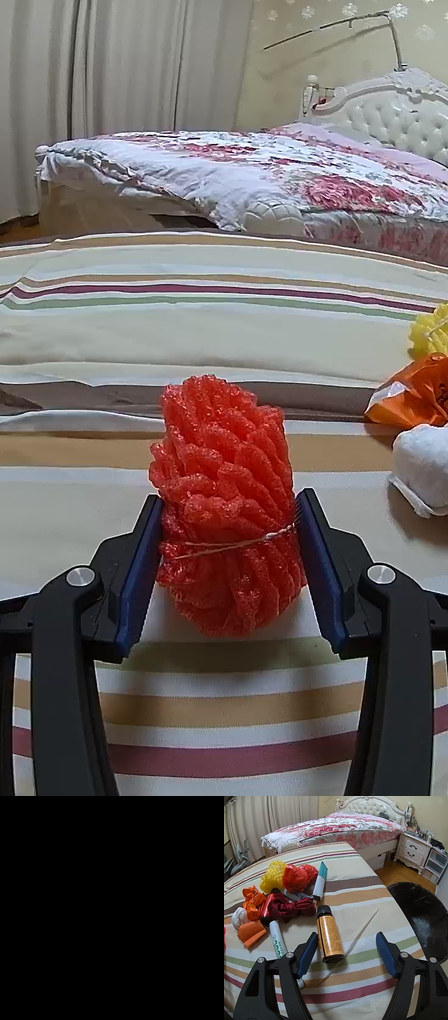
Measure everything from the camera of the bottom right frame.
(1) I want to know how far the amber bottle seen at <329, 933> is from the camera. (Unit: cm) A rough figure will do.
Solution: 10 cm.
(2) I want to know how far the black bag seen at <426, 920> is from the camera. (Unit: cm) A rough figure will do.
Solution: 32 cm.
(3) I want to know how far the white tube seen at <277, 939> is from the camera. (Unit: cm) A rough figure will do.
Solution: 11 cm.
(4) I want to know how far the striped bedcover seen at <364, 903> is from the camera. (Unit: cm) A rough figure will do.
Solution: 16 cm.
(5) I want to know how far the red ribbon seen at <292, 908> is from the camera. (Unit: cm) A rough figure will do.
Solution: 13 cm.
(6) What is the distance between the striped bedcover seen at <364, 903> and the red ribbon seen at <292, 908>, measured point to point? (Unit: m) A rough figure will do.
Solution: 0.11 m.
